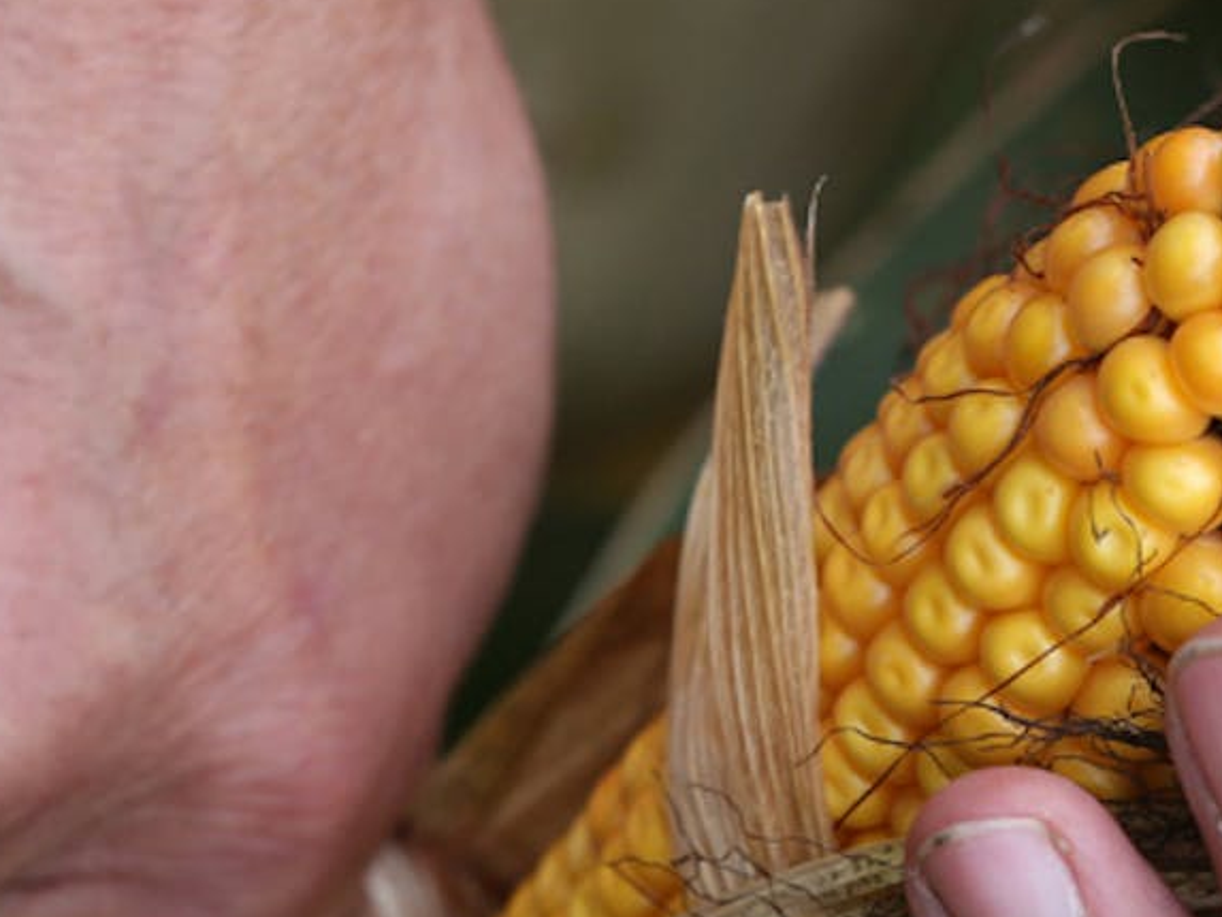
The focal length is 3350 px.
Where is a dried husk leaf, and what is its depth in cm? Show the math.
Pixel: (749, 591)
Endpoints: (726, 894), (773, 203)
Size in the image = √((773 − 726)² + (894 − 203)²) = 693 px
Real size ≈ 7.1 cm
Depth = focal length × real size / size in the image = 3350 × 7.1 / 693 = 34.3 cm
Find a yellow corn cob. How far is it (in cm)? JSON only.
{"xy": [1116, 491], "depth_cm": 31.6}
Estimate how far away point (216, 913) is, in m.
0.431
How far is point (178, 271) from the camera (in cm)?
38.4
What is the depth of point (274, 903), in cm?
43.4
